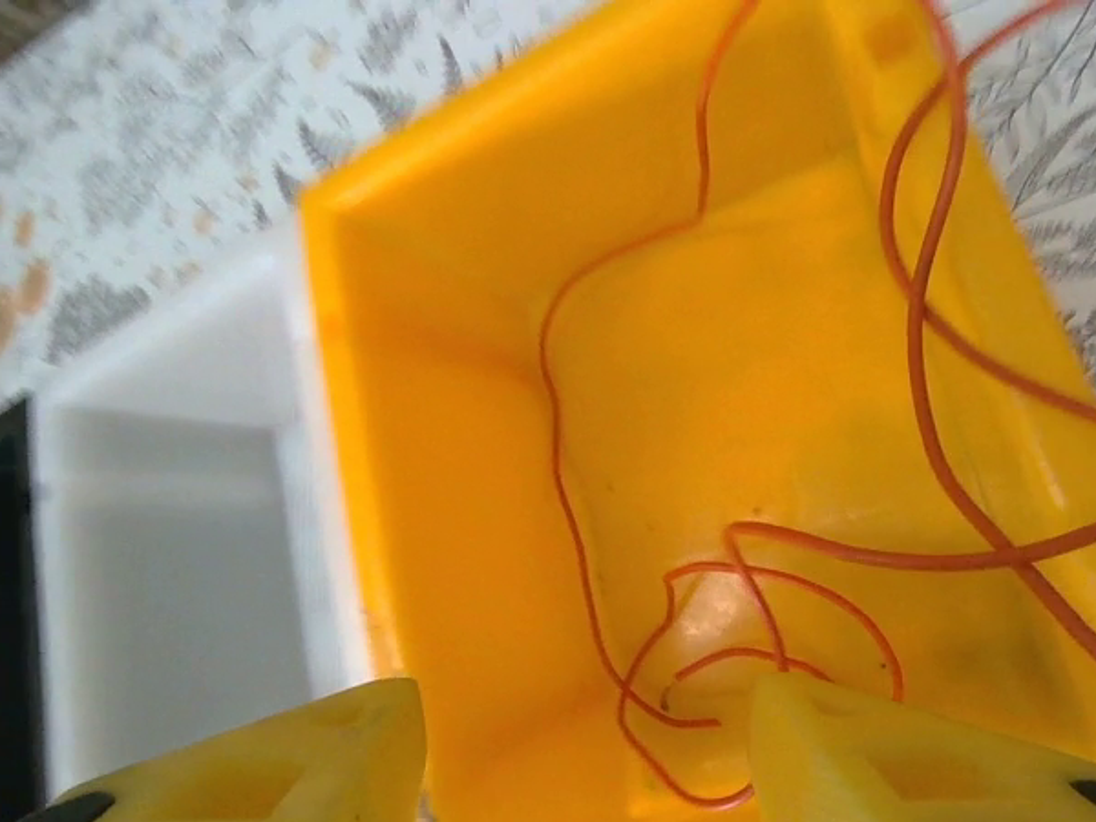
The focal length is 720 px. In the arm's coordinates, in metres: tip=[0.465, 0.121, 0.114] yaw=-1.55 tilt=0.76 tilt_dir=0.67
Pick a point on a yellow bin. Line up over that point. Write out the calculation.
Yellow bin: at (428, 459)
Spot straight below the gripper: (773, 628)
Gap right in the picture: about -0.055 m
Gap up in the picture: about 0.040 m
Picture right, in the arm's axes = (cos(yaw), sin(yaw)) = (cos(-1.55), sin(-1.55)) = (0.021, -1.000)
Picture up, in the arm's axes = (-sin(yaw), cos(yaw)) = (1.000, 0.021)
Move = gap right * picture right + gap up * picture up = -0.055 * (0.021, -1.000) + 0.040 * (1.000, 0.021) = (0.039, 0.056) m
Goal = tip + move = (0.465, 0.121) + (0.039, 0.056) = (0.504, 0.177) m
Distance to move = sqrt(0.039^2 + 0.056^2) = 0.068 m
Lined up before the move (within 0.02 m)? 0.068 >= 0.02, so no
